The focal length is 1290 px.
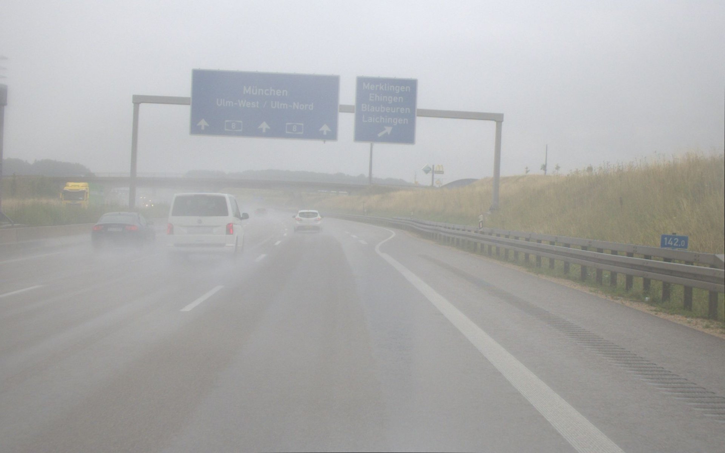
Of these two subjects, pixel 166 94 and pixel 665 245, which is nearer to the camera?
pixel 665 245

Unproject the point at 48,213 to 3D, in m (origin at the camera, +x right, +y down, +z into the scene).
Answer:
(-11.78, -0.32, 48.86)

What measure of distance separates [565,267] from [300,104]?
49.4 m

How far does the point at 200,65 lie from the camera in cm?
7939

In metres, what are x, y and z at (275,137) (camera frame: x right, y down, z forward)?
(-5.20, -5.19, 79.79)

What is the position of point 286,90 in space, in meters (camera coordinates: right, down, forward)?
(-4.53, -8.08, 80.00)

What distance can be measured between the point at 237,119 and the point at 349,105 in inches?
274

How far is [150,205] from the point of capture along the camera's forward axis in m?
79.4

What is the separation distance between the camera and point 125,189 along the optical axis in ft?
260

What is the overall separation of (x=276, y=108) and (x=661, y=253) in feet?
186

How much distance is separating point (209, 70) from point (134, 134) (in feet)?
19.9

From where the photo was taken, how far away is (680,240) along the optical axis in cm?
2494

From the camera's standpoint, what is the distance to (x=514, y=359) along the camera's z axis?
43.9ft

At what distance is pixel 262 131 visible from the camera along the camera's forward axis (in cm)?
7999

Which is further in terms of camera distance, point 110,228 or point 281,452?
point 110,228

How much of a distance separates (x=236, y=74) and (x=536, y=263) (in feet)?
152

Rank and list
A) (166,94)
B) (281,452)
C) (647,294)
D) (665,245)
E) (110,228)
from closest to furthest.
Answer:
(281,452), (647,294), (665,245), (110,228), (166,94)

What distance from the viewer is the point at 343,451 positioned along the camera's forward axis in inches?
325

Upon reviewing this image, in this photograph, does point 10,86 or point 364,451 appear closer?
point 364,451

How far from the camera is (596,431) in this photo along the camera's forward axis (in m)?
9.16

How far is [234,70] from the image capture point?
261 feet

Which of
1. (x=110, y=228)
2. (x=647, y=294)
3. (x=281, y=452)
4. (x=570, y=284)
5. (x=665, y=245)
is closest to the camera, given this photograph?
(x=281, y=452)

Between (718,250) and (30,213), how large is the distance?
27063 mm
